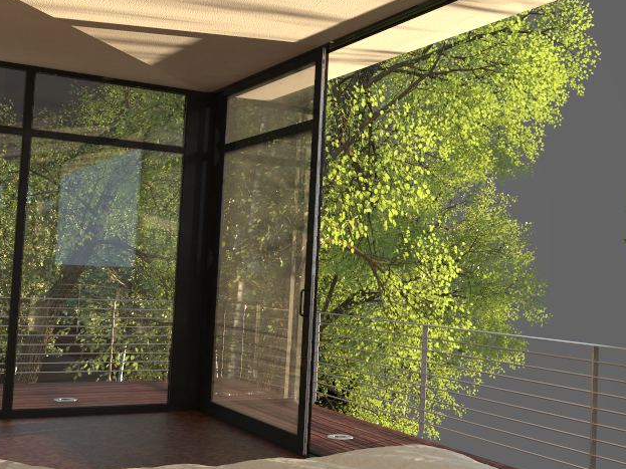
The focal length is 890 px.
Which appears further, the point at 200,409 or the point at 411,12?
the point at 200,409

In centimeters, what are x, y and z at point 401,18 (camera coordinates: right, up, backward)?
(48, 117, -475)

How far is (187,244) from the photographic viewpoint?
23.1 feet

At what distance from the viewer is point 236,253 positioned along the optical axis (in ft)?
21.3

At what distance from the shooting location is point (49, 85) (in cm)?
661

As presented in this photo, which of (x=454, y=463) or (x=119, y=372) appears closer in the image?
(x=454, y=463)

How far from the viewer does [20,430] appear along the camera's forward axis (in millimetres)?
6009

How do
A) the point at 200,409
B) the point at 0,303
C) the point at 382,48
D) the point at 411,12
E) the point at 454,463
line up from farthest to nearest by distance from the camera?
the point at 200,409 → the point at 0,303 → the point at 382,48 → the point at 411,12 → the point at 454,463

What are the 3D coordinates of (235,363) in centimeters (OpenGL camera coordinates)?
(-54, -91, -639)

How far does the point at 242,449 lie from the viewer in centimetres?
554

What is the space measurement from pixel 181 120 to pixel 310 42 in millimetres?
1980

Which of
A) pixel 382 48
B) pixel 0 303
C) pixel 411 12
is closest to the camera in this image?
pixel 411 12

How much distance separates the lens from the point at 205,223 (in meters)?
7.10

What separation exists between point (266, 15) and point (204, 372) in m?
3.35

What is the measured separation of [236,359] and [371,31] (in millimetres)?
2584

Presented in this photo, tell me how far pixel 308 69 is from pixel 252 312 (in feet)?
5.62

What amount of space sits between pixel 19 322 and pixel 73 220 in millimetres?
808

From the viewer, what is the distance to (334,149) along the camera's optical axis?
481 inches

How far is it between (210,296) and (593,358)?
327 cm

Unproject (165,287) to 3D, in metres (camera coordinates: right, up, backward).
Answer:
(-1.12, -0.40, -6.96)

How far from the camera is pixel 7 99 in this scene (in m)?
6.48

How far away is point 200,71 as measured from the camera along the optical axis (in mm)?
6136

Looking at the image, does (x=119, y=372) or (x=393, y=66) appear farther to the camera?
(x=393, y=66)
